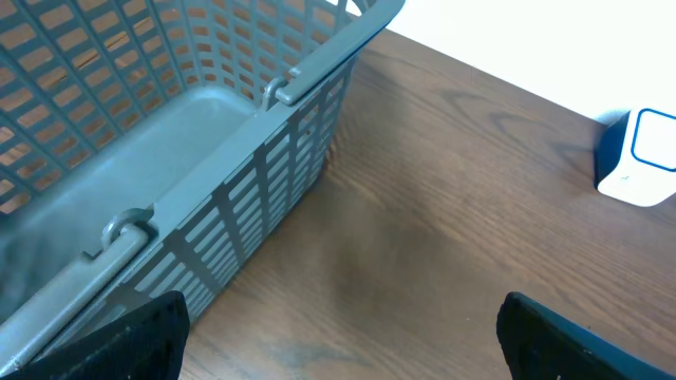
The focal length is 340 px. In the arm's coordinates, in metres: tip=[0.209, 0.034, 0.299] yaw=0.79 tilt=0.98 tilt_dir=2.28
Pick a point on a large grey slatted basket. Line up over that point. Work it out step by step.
Large grey slatted basket: pixel (236, 64)
Going straight down, the gripper lands at: (302, 364)
Gap right in the image ~ -0.111 m
Gap up in the image ~ 0.342 m
Image right, in the arm's axes = (cos(yaw), sin(yaw)) = (cos(0.79), sin(0.79)) = (0.704, 0.710)
Image up, in the arm's axes = (-sin(yaw), cos(yaw)) = (-0.710, 0.704)
Move = gap right * image right + gap up * image up = -0.111 * (0.704, 0.710) + 0.342 * (-0.710, 0.704) = (-0.321, 0.162) m
New position = tip + move = (0.209, 0.034) + (-0.321, 0.162) = (-0.112, 0.196) m
Length of the move = sqrt((-0.321)**2 + 0.162**2) = 0.360 m
Lined up to begin with (within 0.02 m)? 0.360 >= 0.02, so no
